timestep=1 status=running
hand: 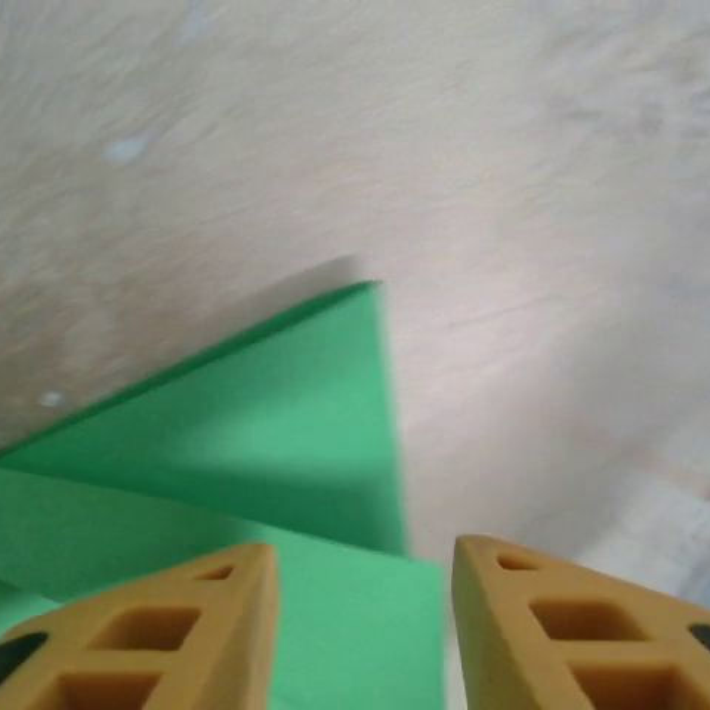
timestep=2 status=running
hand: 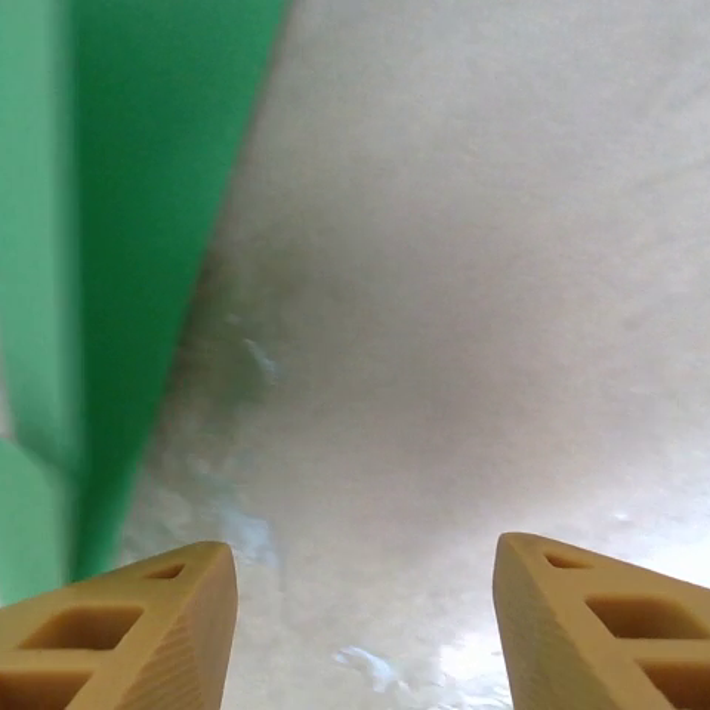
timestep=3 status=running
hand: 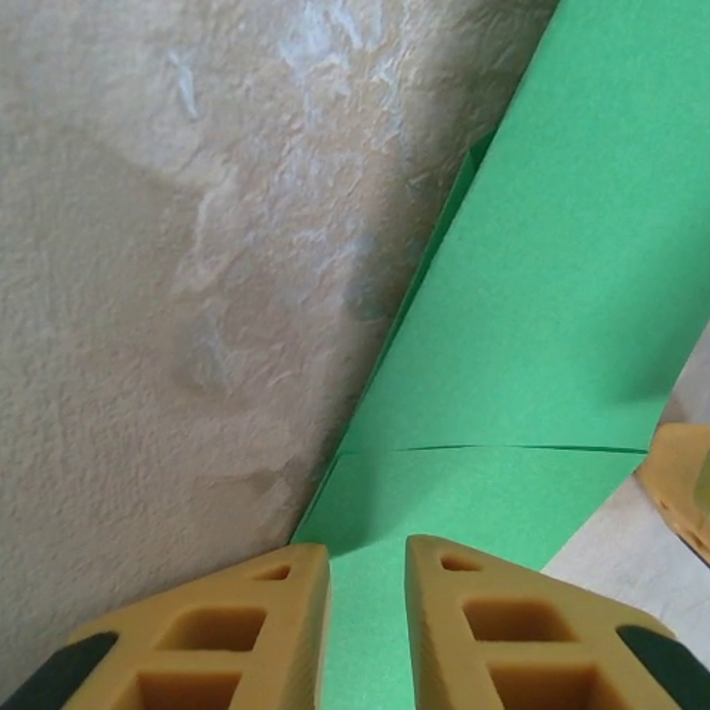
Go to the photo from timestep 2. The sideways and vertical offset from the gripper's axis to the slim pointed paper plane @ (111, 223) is six centimetres to the left and four centimetres up.
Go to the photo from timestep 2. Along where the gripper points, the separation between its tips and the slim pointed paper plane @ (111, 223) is seven centimetres.
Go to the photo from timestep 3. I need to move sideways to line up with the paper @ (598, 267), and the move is four centimetres to the right.
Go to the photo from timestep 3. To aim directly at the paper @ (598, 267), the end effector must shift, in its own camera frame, up.
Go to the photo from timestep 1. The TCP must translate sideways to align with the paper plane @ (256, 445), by two centimetres to the left.
